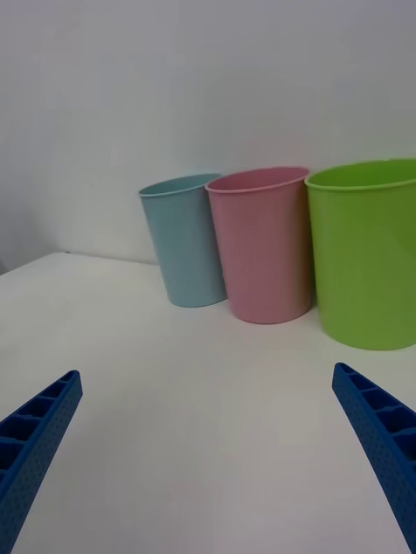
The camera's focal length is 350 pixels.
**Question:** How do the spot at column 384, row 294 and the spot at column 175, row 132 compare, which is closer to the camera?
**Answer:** The spot at column 384, row 294.

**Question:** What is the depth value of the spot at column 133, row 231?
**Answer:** 34.2 inches.

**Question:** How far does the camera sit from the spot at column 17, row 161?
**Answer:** 39.4 inches.

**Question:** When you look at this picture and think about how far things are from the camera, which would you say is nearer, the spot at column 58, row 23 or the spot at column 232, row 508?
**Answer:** The spot at column 232, row 508.

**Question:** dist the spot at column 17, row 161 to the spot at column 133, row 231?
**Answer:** 18.0 inches.

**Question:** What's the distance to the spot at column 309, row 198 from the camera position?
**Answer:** 16.7 inches.

